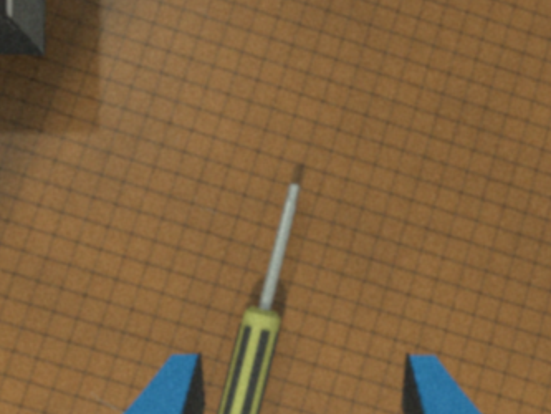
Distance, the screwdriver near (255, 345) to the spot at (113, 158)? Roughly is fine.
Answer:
~128 millimetres
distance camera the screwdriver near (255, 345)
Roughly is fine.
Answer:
~318 millimetres
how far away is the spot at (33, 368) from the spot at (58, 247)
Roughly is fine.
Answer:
~64 millimetres
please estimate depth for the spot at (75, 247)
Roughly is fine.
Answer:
~346 millimetres
